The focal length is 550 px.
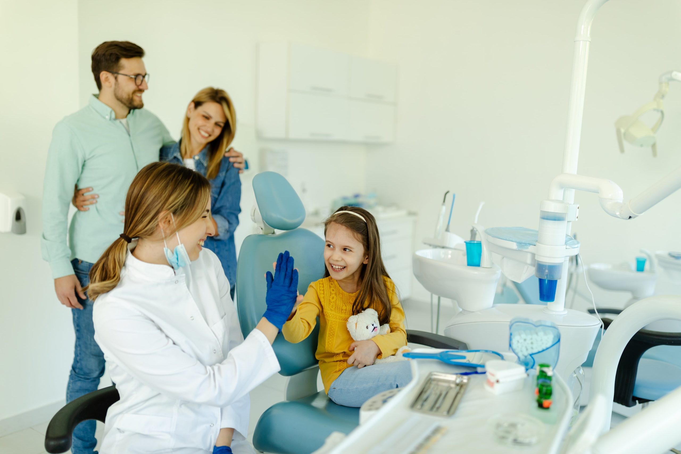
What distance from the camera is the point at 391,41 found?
4.34 meters

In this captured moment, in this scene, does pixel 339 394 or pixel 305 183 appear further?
pixel 305 183

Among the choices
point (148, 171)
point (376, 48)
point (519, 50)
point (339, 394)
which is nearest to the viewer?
point (148, 171)

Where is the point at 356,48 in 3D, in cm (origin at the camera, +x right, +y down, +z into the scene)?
(12, -142, 434)

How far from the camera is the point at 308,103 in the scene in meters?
3.58

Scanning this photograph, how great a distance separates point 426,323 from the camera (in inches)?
159

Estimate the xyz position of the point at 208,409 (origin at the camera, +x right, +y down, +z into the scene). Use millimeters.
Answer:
(-314, 434, 1297)

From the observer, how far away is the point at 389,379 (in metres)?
1.41

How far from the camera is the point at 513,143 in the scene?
3.83m

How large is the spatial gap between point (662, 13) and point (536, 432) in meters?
3.22

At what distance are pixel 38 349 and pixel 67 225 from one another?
75 centimetres

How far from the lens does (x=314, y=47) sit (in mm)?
3572

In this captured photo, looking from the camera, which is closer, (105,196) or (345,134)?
(105,196)

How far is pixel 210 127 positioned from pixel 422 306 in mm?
2572

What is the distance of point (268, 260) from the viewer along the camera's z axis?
1.57 m

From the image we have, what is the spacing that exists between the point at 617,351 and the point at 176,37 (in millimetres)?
2625

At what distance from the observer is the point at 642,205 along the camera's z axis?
124 cm

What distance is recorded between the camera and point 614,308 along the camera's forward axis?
3180mm

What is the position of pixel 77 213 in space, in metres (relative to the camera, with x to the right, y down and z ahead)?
(-1.00, -0.05, 2.08)

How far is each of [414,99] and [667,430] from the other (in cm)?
362

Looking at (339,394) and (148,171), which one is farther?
(339,394)

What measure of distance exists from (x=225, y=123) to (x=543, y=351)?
5.60ft

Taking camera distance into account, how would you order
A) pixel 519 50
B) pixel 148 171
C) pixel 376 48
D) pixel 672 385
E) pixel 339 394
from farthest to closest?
pixel 376 48 → pixel 519 50 → pixel 672 385 → pixel 339 394 → pixel 148 171
